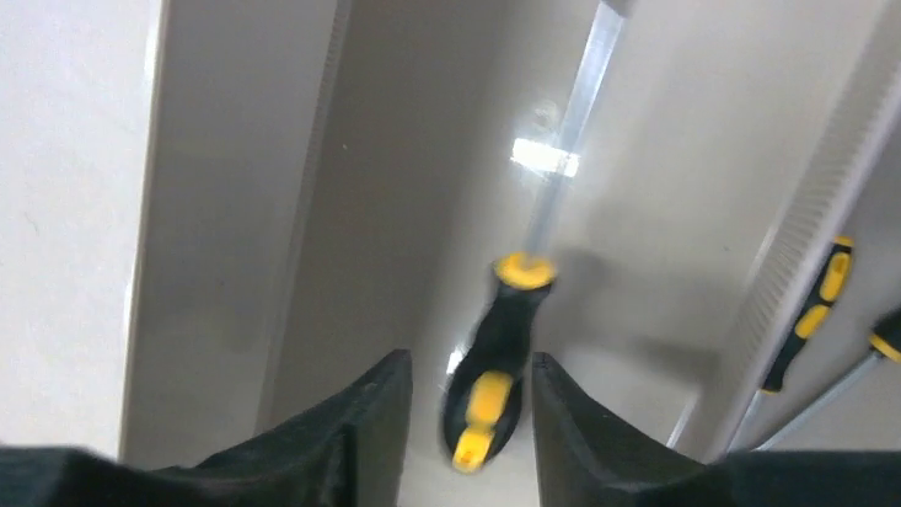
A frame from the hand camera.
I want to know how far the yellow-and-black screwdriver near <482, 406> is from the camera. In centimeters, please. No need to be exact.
15 centimetres
